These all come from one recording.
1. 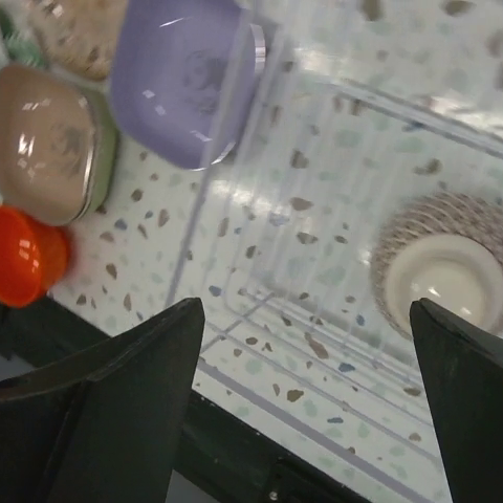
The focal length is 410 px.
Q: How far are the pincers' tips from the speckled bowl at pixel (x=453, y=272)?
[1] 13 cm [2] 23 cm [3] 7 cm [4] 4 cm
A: [1] 13 cm
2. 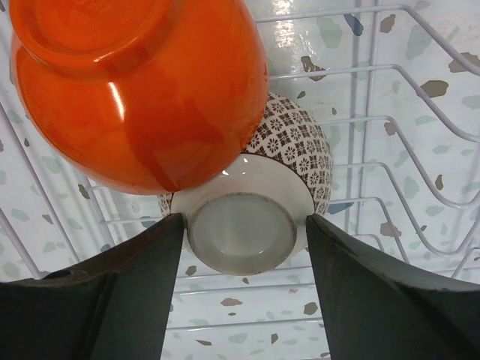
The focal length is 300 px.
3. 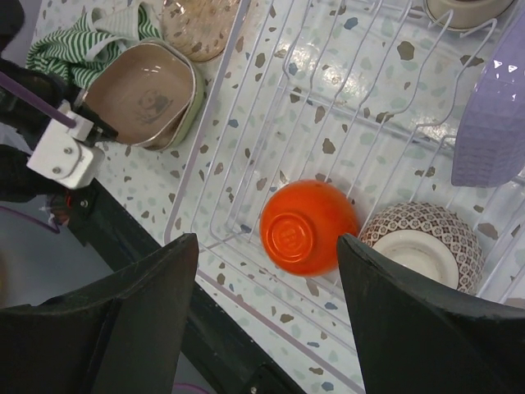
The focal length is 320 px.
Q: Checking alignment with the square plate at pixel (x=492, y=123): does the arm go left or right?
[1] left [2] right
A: [2] right
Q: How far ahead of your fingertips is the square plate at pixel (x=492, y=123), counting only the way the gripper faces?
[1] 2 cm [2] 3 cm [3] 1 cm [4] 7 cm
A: [4] 7 cm
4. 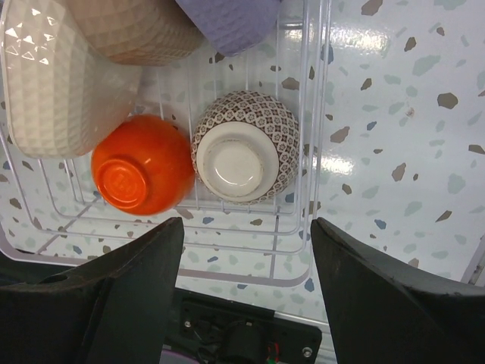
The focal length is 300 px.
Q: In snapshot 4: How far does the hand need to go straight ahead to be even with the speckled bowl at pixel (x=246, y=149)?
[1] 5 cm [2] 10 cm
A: [2] 10 cm
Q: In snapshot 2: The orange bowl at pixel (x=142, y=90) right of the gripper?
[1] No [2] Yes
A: [1] No
